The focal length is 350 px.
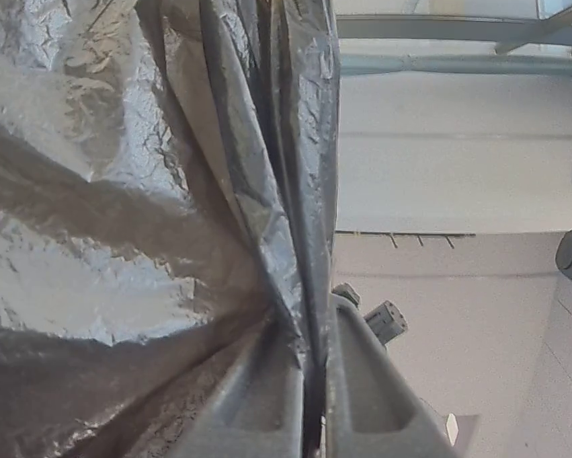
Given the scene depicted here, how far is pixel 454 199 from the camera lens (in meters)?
2.812

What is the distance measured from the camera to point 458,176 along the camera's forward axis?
2.789 meters

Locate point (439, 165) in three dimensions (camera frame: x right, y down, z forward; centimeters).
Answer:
(131.6, -49.6, 281.6)

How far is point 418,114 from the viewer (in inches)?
109.82

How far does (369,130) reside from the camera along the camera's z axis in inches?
115.60

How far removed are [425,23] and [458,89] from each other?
97.3 centimetres

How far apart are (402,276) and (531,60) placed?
7.478 feet

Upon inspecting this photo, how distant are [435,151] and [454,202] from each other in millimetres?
459

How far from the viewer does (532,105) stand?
2493 millimetres

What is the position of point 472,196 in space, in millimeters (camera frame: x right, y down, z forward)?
(1572, -211, 2756)

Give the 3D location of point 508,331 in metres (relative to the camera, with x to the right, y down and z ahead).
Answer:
(2.122, 1.119, 3.152)

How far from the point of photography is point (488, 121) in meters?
2.634

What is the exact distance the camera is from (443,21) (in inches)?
72.07

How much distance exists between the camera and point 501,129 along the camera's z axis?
2617 mm

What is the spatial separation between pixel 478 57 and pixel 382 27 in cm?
102.4

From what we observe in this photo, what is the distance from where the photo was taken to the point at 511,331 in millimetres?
3153
